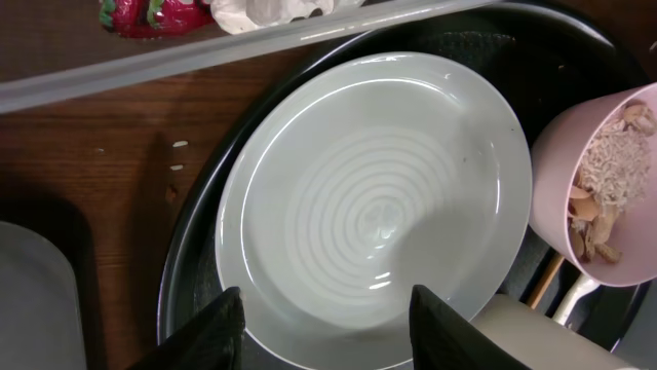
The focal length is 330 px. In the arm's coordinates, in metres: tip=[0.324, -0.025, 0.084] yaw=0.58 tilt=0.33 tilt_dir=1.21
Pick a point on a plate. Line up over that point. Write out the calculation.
Plate: pixel (375, 204)
Going straight down, the gripper lands at: (283, 206)
Gap right in the picture ~ 0.054 m
Gap up in the picture ~ -0.005 m
Picture right, in the arm's axes = (cos(yaw), sin(yaw)) = (cos(0.58), sin(0.58)) = (0.836, 0.548)
Picture up, in the arm's axes = (-sin(yaw), cos(yaw)) = (-0.548, 0.836)
Move = gap right * picture right + gap up * picture up = 0.054 * (0.836, 0.548) + (-0.005) * (-0.548, 0.836) = (0.048, 0.025) m
New position = tip + move = (0.324, -0.025) + (0.048, 0.025) = (0.372, 0.000) m
Length of the move = sqrt(0.048**2 + 0.025**2) = 0.054 m
Already lined up (within 0.02 m)? 0.054 >= 0.02, so no
